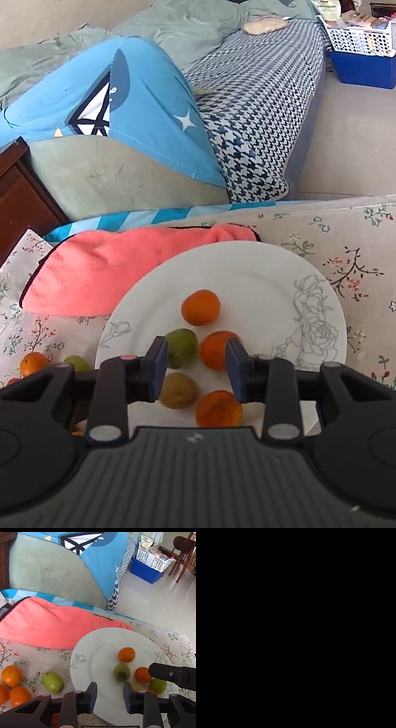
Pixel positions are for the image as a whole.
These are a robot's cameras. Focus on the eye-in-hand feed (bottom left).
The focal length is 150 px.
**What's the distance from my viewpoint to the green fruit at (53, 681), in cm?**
19.2

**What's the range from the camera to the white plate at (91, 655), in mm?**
254

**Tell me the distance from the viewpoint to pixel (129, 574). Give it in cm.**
165.9

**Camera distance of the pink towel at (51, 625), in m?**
0.266

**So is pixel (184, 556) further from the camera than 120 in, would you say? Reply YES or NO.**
NO.

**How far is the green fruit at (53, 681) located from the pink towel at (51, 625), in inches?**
4.4

